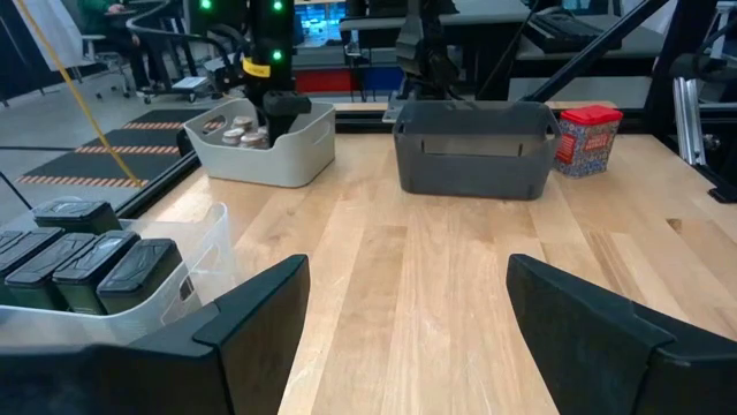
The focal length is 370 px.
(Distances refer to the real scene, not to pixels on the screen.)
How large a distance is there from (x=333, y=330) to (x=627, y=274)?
272 mm

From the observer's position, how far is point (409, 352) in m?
0.286

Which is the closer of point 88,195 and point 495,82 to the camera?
point 495,82

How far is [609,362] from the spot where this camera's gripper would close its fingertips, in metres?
0.055

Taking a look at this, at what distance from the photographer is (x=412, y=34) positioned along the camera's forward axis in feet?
1.913

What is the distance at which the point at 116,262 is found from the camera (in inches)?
10.74

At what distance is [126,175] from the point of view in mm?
2564

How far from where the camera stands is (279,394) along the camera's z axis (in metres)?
0.085

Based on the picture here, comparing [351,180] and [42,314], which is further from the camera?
[351,180]

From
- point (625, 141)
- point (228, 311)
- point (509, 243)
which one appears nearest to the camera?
point (228, 311)

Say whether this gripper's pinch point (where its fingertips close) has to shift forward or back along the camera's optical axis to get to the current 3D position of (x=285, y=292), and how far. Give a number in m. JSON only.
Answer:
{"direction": "back", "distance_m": 0.023}

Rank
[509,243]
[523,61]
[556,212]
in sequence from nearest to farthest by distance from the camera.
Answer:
[509,243], [556,212], [523,61]

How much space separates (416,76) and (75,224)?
517 mm

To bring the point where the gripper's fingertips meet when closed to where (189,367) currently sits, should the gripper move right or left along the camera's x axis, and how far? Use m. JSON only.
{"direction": "left", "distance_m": 0.036}

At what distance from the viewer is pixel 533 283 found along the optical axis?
3.54 inches

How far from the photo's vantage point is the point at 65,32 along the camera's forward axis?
12.296 ft

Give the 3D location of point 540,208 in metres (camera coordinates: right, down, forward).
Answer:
(0.201, -0.004, 0.442)

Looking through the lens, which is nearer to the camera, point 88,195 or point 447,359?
point 447,359

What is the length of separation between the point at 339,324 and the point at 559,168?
0.381 meters

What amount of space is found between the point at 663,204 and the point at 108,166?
10.668 feet

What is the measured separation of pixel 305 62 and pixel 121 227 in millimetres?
2099

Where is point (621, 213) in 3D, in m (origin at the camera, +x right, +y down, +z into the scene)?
(0.285, 0.003, 0.422)

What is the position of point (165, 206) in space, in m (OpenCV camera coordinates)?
(-0.278, -0.006, 0.501)

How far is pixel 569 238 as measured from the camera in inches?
15.43

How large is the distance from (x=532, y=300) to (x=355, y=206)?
1.262ft

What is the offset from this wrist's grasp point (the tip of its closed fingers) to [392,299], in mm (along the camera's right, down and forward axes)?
(8, 59, 224)

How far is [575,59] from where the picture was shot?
593mm
